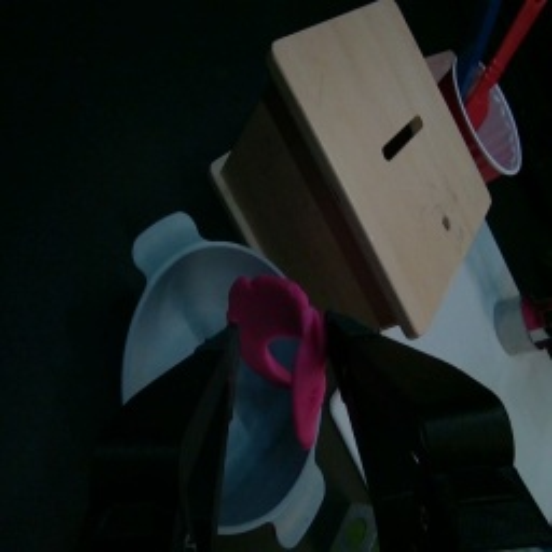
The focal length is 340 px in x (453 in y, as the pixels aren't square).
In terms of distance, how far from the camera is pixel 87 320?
218mm

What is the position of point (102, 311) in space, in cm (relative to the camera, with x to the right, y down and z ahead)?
(-11.6, 1.8, 22.4)

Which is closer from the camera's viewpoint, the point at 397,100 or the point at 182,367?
the point at 182,367

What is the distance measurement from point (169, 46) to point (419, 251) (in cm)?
24.7

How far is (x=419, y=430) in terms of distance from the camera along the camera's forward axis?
7.4cm

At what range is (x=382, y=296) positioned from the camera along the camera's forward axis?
0.695 feet

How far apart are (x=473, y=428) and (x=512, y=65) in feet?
2.711

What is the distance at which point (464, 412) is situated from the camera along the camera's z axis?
7.3cm

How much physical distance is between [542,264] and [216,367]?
665 mm

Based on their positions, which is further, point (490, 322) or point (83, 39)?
point (490, 322)

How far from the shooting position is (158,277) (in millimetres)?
197

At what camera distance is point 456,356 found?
39.6cm

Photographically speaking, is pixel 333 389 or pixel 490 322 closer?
pixel 333 389

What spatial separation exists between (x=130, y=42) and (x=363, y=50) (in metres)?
0.189

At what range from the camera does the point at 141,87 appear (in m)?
0.273

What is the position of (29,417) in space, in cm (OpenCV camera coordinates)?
(-14.3, 6.1, 19.3)

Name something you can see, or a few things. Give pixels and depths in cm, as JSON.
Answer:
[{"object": "wooden box", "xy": [365, 152], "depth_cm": 21.5}, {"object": "blue-grey bowl", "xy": [186, 324], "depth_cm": 24.5}]

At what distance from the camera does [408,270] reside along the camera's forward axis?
210mm
